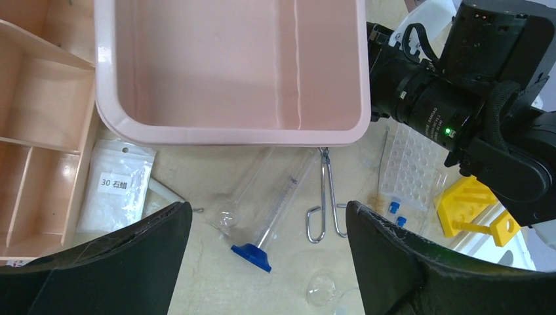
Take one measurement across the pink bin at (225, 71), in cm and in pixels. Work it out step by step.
Physical span ~ 21.1 cm
Edge pixels: (96, 73), (368, 73)
Span in the image = 368 - 96 = 272 px
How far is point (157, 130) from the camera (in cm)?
18.1
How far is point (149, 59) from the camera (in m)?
0.310
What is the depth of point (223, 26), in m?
0.349
